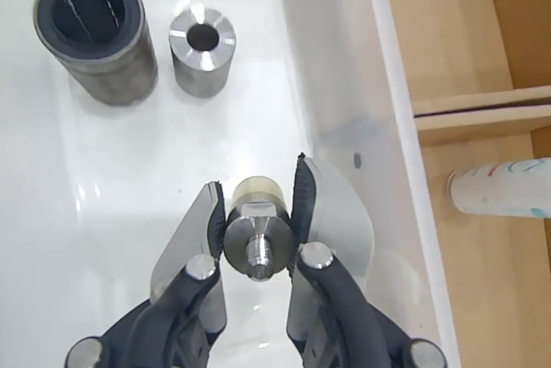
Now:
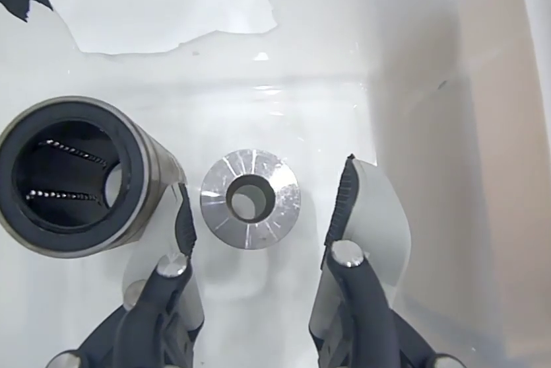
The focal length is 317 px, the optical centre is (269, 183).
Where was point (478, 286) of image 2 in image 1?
[347, 83]
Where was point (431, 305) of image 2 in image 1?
[329, 121]
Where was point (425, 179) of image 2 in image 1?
[317, 37]
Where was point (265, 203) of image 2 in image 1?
[210, 43]
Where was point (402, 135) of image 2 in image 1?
[302, 15]
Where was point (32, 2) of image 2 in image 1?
out of view
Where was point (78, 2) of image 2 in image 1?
out of view
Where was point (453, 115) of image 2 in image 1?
out of view
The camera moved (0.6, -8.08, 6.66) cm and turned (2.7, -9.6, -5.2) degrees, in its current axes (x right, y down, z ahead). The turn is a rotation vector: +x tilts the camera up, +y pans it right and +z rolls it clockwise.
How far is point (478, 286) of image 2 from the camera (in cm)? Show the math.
Same point in image 1: (347, 83)
Lens distortion: too large to triangulate
Depth ≈ 10.8 cm
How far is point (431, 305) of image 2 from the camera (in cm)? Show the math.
Same point in image 1: (329, 121)
Lens distortion: too large to triangulate
Depth ≈ 13.7 cm
